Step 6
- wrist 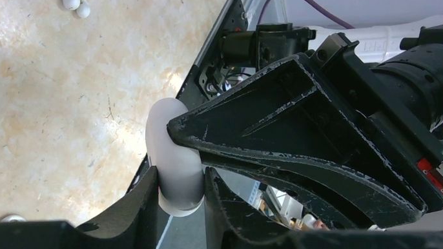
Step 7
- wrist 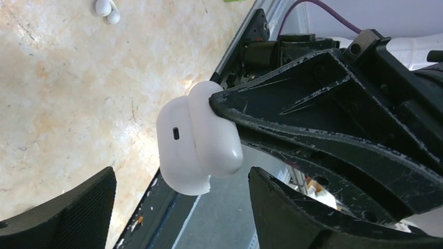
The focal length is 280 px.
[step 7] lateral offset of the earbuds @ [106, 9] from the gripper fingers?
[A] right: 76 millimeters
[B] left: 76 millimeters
B
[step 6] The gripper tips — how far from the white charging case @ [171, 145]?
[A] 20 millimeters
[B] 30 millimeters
A
